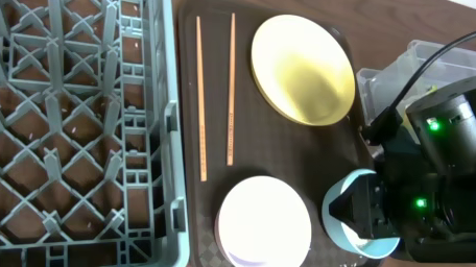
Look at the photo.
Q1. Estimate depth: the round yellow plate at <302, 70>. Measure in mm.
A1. Around 529 mm.

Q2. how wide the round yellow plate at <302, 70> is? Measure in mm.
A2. Around 186 mm.

